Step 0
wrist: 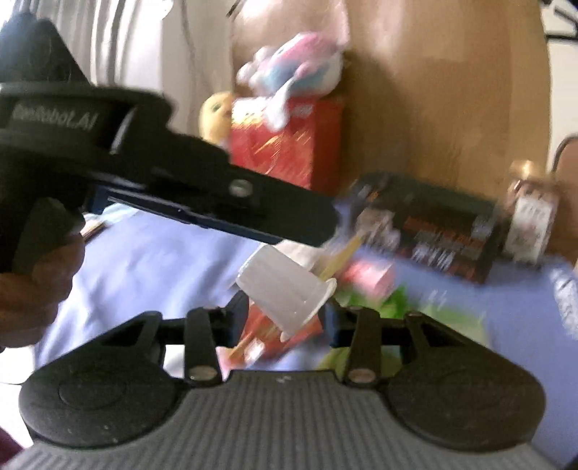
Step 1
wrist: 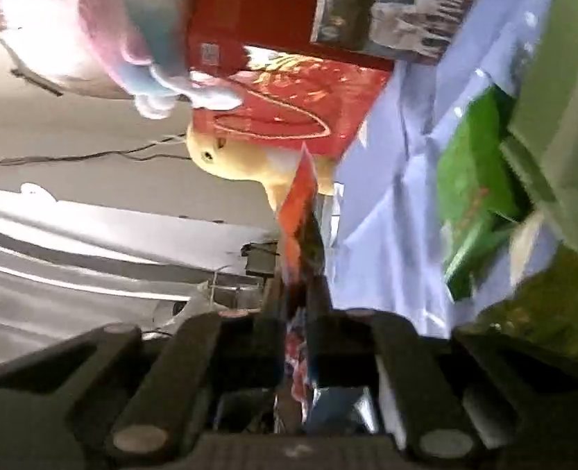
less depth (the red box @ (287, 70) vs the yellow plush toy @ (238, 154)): the red box
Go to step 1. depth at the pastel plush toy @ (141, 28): 45.5 centimetres
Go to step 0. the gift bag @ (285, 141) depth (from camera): 46.2 centimetres
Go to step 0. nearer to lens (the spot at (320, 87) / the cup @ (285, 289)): the cup @ (285, 289)
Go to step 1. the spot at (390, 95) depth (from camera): 40.1 centimetres
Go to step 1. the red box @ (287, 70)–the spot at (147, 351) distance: 44.0 centimetres
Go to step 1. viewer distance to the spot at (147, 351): 8.7 centimetres
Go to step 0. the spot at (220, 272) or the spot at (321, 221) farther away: the spot at (220, 272)
